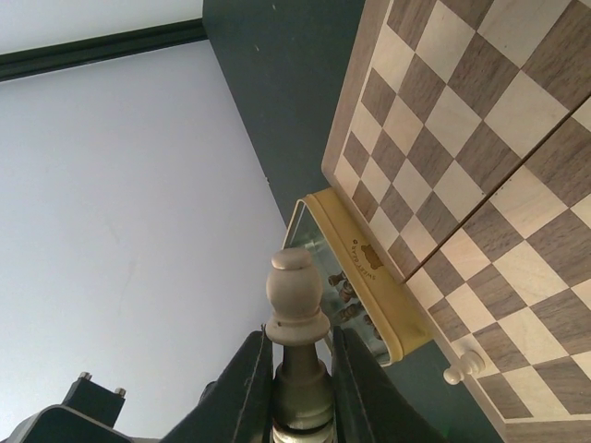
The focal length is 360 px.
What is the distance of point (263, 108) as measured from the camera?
53.9 centimetres

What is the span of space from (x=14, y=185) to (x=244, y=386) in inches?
28.49

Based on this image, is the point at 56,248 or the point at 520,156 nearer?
the point at 520,156

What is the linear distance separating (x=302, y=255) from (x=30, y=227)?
68.8cm

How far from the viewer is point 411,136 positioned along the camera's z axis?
0.778 ft

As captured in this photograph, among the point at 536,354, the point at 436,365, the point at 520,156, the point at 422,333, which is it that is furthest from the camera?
the point at 436,365

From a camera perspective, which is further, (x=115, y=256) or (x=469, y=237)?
(x=115, y=256)

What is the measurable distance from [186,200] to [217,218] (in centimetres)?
6.7

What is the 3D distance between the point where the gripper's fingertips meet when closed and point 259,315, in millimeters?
614

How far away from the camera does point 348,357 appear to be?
72mm

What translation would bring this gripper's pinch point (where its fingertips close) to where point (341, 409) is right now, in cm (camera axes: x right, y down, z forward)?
(0.7, 0.4, -2.4)

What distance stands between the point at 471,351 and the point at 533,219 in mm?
126

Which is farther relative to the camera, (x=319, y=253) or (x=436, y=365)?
(x=319, y=253)

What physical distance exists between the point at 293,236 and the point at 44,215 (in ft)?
1.465

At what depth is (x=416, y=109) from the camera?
0.225m

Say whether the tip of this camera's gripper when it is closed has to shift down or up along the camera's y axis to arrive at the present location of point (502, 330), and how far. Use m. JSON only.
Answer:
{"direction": "down", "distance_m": 0.035}

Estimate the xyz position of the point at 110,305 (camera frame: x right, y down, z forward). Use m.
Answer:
(-0.315, 0.143, 0.623)

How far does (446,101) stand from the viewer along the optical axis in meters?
0.202

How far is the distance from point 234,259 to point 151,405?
28.8cm

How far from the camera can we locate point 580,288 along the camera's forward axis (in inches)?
6.72

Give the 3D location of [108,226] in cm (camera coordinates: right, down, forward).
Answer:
(-32.6, 0.7, 64.0)

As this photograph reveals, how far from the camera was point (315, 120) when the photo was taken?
403 mm

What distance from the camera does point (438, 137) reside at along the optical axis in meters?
0.216

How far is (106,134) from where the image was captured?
26.00 inches

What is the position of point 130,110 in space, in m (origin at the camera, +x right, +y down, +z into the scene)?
(-0.304, -0.212, 0.677)

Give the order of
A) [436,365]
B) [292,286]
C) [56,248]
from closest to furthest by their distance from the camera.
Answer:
[292,286] → [436,365] → [56,248]

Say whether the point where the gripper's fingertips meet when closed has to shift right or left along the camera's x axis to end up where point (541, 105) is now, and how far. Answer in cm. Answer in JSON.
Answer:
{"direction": "right", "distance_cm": 10.6}
